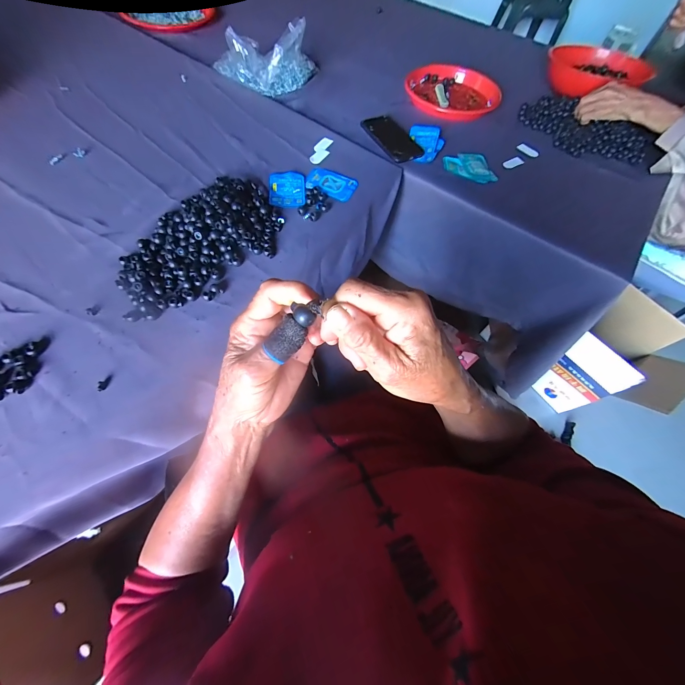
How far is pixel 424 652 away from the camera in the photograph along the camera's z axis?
5.95 inches

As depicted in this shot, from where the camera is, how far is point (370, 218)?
61.4 centimetres

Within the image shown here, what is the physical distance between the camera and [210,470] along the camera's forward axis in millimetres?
238

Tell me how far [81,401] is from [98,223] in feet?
1.03

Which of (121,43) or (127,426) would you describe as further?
(121,43)

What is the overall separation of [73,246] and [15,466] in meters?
0.33

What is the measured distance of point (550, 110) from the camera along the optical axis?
739 millimetres

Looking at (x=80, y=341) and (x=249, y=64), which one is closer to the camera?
(x=80, y=341)

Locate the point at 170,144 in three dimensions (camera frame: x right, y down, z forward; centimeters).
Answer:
(-35.2, -40.6, 60.8)

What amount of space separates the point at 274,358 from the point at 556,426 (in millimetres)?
1057

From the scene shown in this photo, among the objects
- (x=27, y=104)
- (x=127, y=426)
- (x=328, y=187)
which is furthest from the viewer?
(x=27, y=104)

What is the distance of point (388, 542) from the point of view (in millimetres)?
207

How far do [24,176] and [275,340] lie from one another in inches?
27.79

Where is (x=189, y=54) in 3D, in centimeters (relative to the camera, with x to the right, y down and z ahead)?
(-40.4, -76.0, 78.4)

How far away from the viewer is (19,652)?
1.507 feet

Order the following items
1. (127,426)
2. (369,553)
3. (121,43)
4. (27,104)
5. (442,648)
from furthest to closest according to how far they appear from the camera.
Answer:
(121,43) → (27,104) → (127,426) → (369,553) → (442,648)

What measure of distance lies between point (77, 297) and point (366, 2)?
136.8 centimetres

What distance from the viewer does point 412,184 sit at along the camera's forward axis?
0.63 metres

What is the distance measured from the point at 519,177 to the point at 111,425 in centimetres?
86.7

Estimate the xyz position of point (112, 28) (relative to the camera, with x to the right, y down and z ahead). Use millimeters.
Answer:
(-611, -835, 792)

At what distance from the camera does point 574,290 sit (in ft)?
1.83

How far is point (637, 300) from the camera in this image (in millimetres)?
807
